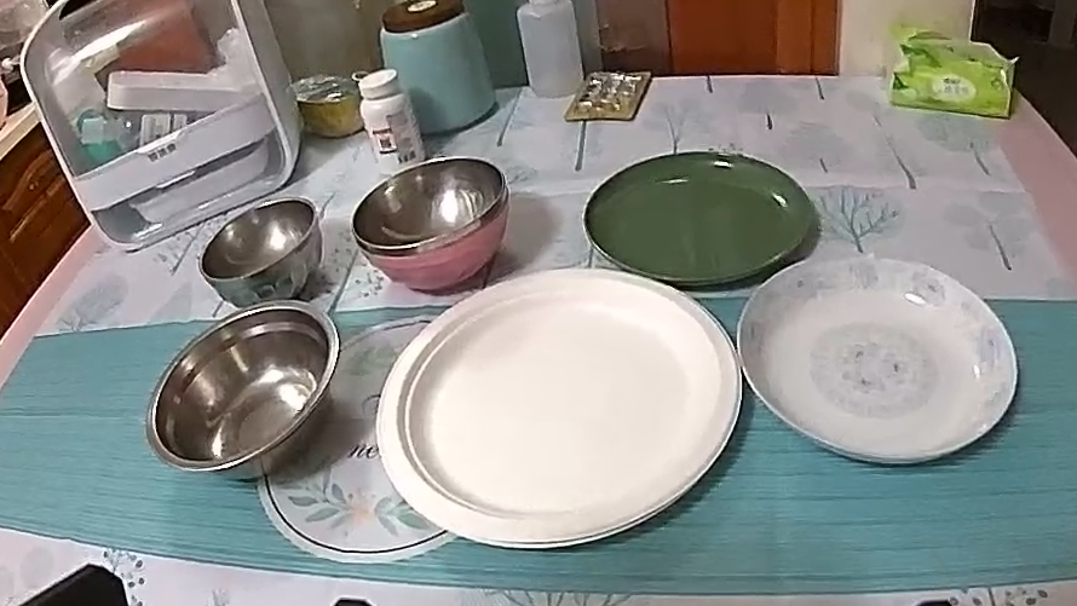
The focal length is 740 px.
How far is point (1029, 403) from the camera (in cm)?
43.1
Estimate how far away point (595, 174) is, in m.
0.638
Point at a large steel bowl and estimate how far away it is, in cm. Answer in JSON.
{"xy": [246, 391], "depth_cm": 48.2}
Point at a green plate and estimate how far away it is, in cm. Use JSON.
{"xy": [702, 218], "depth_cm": 57.6}
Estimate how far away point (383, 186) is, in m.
0.546
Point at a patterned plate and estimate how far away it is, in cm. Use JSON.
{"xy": [877, 361], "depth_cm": 45.8}
